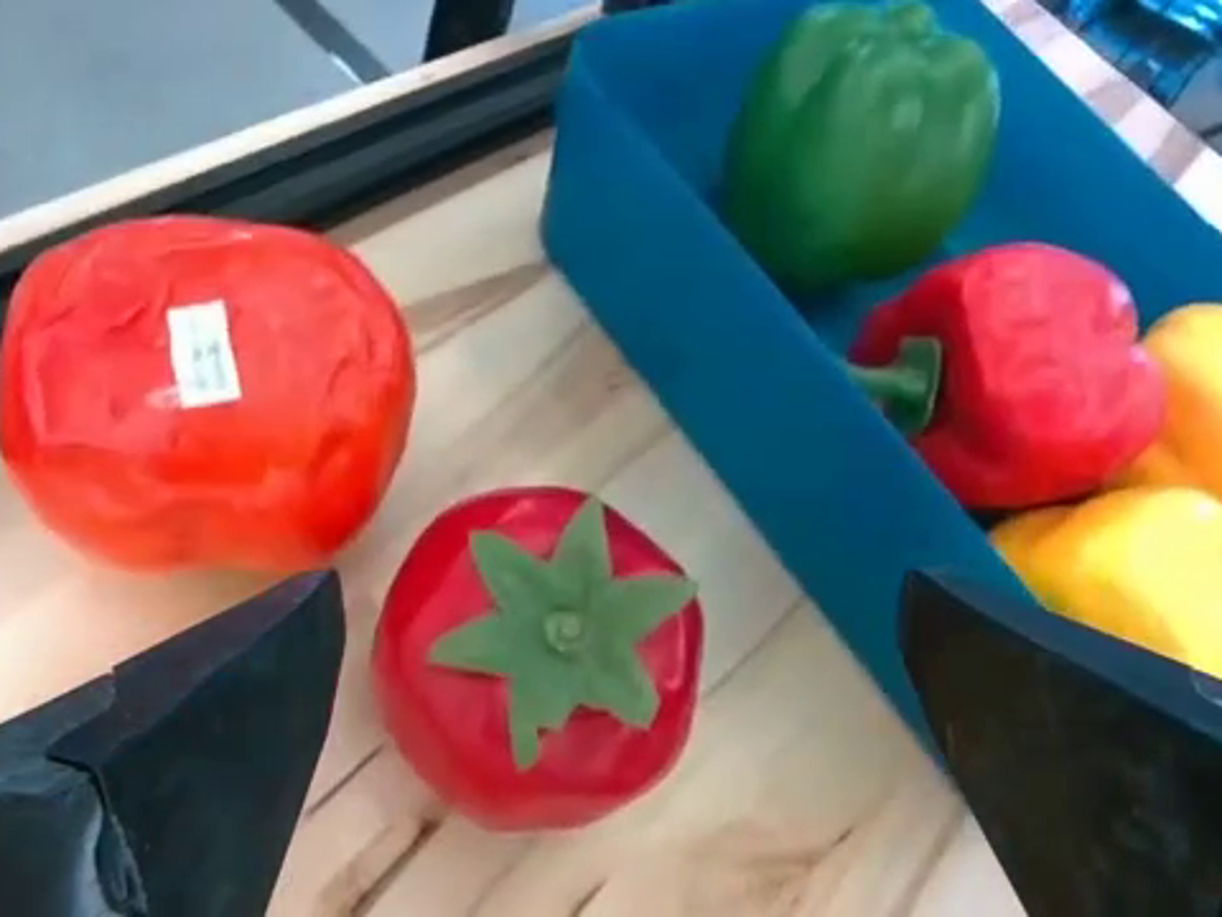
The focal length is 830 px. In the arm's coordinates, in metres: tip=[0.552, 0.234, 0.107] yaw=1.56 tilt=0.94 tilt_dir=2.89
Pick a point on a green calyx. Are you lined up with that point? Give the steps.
Green calyx: at (538, 648)
Spot straight below the gripper: (538, 687)
Gap right in the picture ≈ -0.001 m
Gap up in the picture ≈ 0.007 m
Picture right, in the arm's axes = (cos(yaw), sin(yaw)) = (cos(1.56), sin(1.56)) = (0.011, 1.000)
Picture up, in the arm's axes = (-sin(yaw), cos(yaw)) = (-1.000, 0.011)
Move = gap right · picture right + gap up · picture up = -0.001 · (0.011, 1.000) + 0.007 · (-1.000, 0.011) = (-0.007, -0.001) m
New position = tip + move = (0.552, 0.234) + (-0.007, -0.001) = (0.545, 0.233) m
Distance to move = √((-0.007)² + (-0.001)²) = 0.007 m
Lined up (within 0.02 m)? 0.007 < 0.02, so yes
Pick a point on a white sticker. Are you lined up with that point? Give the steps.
White sticker: at (210, 383)
Spot straight below the gripper: (538, 687)
Gap right in the picture ≈ -0.063 m
Gap up in the picture ≈ 0.048 m
Picture right, in the arm's axes = (cos(yaw), sin(yaw)) = (cos(1.56), sin(1.56)) = (0.011, 1.000)
Picture up, in the arm's axes = (-sin(yaw), cos(yaw)) = (-1.000, 0.011)
Move = gap right · picture right + gap up · picture up = -0.063 · (0.011, 1.000) + 0.048 · (-1.000, 0.011) = (-0.049, -0.062) m
New position = tip + move = (0.552, 0.234) + (-0.049, -0.062) = (0.503, 0.172) m
Distance to move = √((-0.049)² + (-0.062)²) = 0.079 m
Lined up (within 0.02 m)? 0.079 ≥ 0.02, so no
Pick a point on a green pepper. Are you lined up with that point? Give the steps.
Green pepper: at (856, 128)
Spot straight below the gripper: (538, 687)
Gap right in the picture ≈ 0.088 m
Gap up in the picture ≈ 0.164 m
Picture right, in the arm's axes = (cos(yaw), sin(yaw)) = (cos(1.56), sin(1.56)) = (0.011, 1.000)
Picture up, in the arm's axes = (-sin(yaw), cos(yaw)) = (-1.000, 0.011)
Move = gap right · picture right + gap up · picture up = 0.088 · (0.011, 1.000) + 0.164 · (-1.000, 0.011) = (-0.163, 0.090) m
New position = tip + move = (0.552, 0.234) + (-0.163, 0.090) = (0.389, 0.324) m
Distance to move = √((-0.163)² + 0.090²) = 0.186 m
Lined up (within 0.02 m)? 0.186 ≥ 0.02, so no
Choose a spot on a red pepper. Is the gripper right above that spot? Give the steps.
Red pepper: at (1022, 370)
Spot straight below the gripper: (538, 687)
Gap right in the picture ≈ 0.122 m
Gap up in the picture ≈ 0.088 m
Picture right, in the arm's axes = (cos(yaw), sin(yaw)) = (cos(1.56), sin(1.56)) = (0.011, 1.000)
Picture up, in the arm's axes = (-sin(yaw), cos(yaw)) = (-1.000, 0.011)
Move = gap right · picture right + gap up · picture up = 0.122 · (0.011, 1.000) + 0.088 · (-1.000, 0.011) = (-0.087, 0.123) m
New position = tip + move = (0.552, 0.234) + (-0.087, 0.123) = (0.465, 0.357) m
Distance to move = √((-0.087)² + 0.123²) = 0.151 m
Lined up (within 0.02 m)? 0.151 ≥ 0.02, so no
